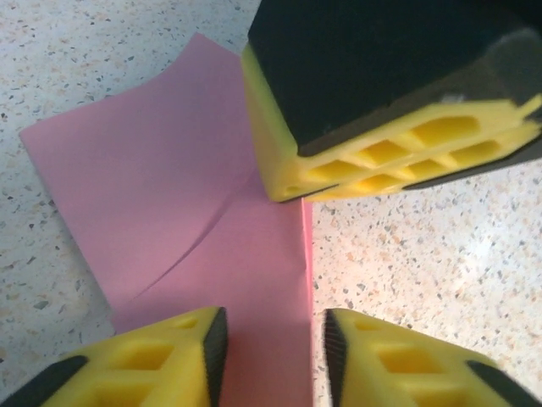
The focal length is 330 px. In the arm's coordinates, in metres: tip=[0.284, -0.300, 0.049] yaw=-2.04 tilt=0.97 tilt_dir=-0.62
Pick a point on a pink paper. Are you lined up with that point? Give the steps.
Pink paper: at (147, 170)
Spot straight below the gripper: (256, 336)
Gap right in the picture ~ -0.051 m
Gap up in the picture ~ 0.067 m
Picture right, in the arm's axes = (cos(yaw), sin(yaw)) = (cos(-2.04), sin(-2.04)) = (-0.452, -0.892)
Picture up, in the arm's axes = (-sin(yaw), cos(yaw)) = (0.892, -0.452)
Move = gap right * picture right + gap up * picture up = -0.051 * (-0.452, -0.892) + 0.067 * (0.892, -0.452) = (0.083, 0.015) m
New position = tip + move = (0.284, -0.300) + (0.083, 0.015) = (0.367, -0.285) m
Length of the move = sqrt(0.083**2 + 0.015**2) = 0.084 m
Lined up (within 0.02 m)? 0.084 >= 0.02, so no
